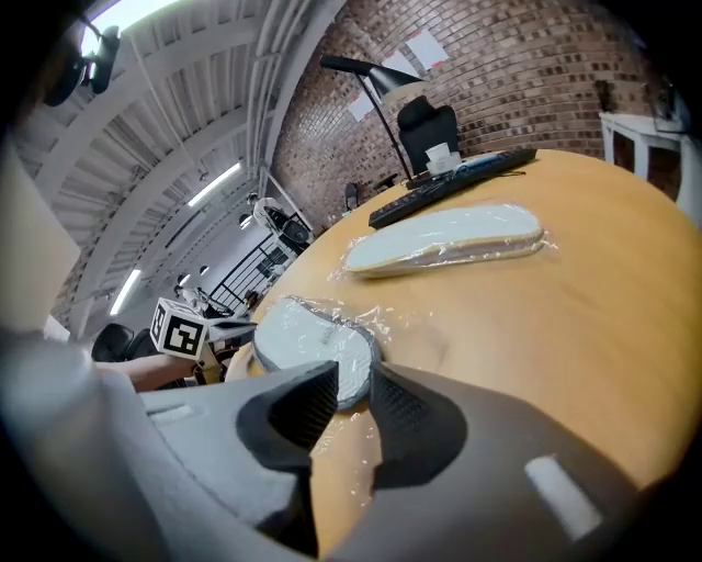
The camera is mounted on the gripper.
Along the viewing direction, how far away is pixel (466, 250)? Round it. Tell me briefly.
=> Estimated at 0.15 m.
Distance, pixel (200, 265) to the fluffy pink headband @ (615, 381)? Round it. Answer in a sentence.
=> I can't answer that: there isn't a fluffy pink headband in the photo.
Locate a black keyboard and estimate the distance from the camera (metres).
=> (450, 186), 0.28 m
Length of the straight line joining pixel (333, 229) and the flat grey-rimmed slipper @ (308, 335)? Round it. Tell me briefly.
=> Estimated: 0.57 m.
